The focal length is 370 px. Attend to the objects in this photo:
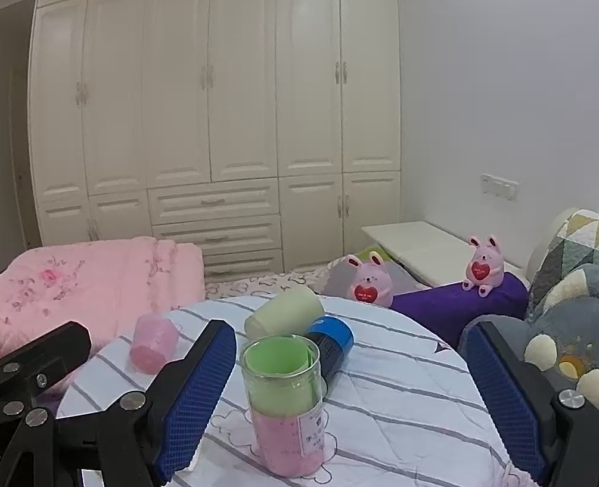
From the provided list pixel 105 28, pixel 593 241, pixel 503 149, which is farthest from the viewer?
pixel 105 28

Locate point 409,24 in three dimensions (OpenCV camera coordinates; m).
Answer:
(0.632, -1.332, 1.876)

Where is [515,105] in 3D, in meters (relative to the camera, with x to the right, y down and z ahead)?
(0.841, -0.548, 1.197)

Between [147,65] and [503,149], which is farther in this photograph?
[147,65]

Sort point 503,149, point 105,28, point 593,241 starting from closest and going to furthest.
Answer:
point 593,241, point 503,149, point 105,28

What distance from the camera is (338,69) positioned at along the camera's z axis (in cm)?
203.7

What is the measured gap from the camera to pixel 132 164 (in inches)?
77.55

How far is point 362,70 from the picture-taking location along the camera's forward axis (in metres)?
2.063

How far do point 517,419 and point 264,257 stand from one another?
7.312 ft

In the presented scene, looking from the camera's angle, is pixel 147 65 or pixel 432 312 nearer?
pixel 432 312

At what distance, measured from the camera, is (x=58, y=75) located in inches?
67.12

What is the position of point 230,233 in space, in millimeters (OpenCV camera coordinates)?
(-415, -56, 2202)

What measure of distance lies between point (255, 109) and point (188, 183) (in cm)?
57.8

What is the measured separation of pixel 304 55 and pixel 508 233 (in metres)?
1.506

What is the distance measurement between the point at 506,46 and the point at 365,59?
103.6 cm

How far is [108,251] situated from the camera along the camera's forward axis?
4.872 feet

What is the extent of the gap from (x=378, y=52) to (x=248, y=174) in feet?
3.645

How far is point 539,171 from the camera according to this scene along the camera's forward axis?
1130mm

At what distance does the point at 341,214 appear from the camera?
2308 mm

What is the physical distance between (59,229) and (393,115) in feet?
7.371

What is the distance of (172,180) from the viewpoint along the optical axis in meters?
2.048

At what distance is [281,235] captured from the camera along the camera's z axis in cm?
226.9
